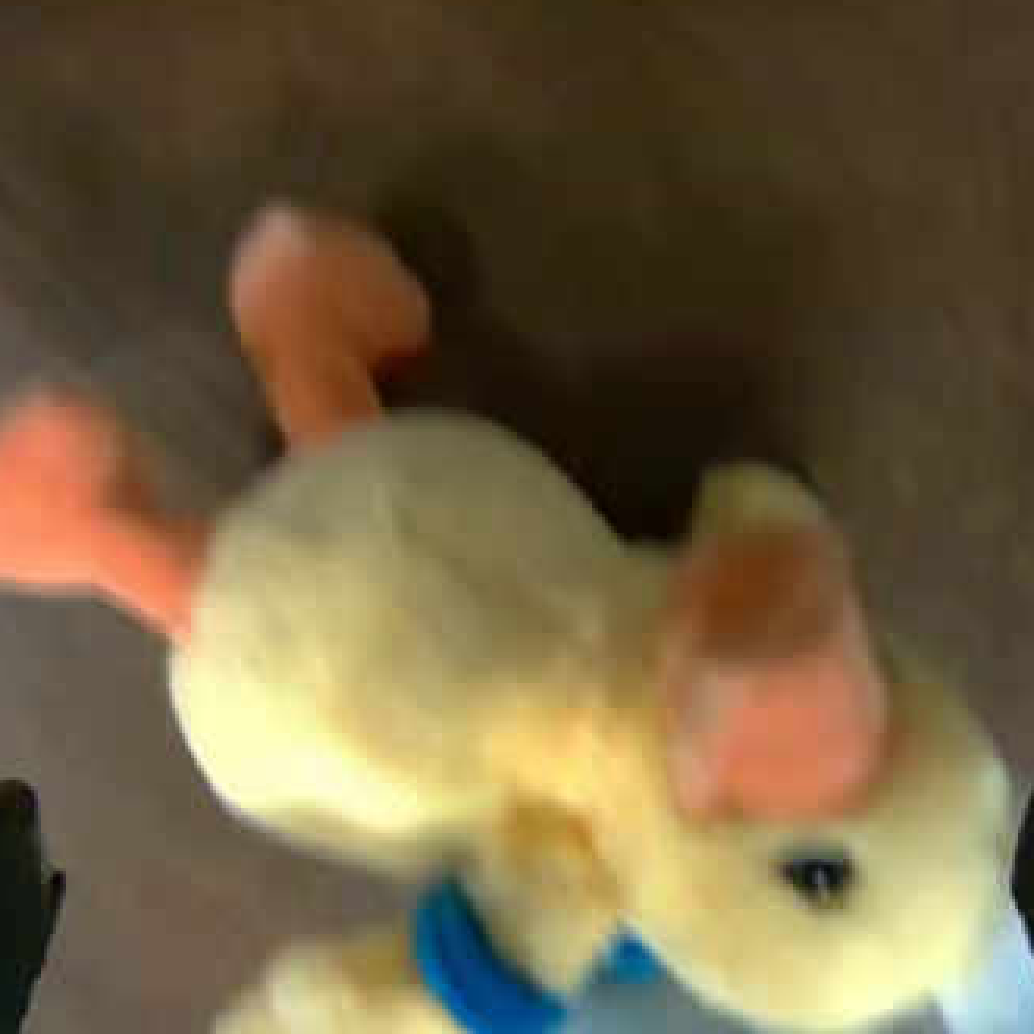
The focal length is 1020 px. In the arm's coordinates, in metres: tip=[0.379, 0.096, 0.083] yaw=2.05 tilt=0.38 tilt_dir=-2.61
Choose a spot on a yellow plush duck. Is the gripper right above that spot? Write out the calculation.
Yellow plush duck: at (559, 719)
Where the gripper would land: (542, 737)
Offset right in the image ~ 0.002 m
Offset up in the image ~ 0.001 m
Image right, in the arm's axes = (cos(yaw), sin(yaw)) = (cos(2.05), sin(2.05)) = (-0.461, 0.887)
Image up, in the arm's axes = (-sin(yaw), cos(yaw)) = (-0.887, -0.461)
Move = offset right * image right + offset up * image up = 0.002 * (-0.461, 0.887) + 0.001 * (-0.887, -0.461) = (-0.002, 0.001) m
Target = tip + move = (0.379, 0.096) + (-0.002, 0.001) = (0.377, 0.097) m
Distance to move = sqrt((-0.002)**2 + 0.001**2) = 0.002 m
Lined up (within 0.02 m)? 0.002 < 0.02, so yes
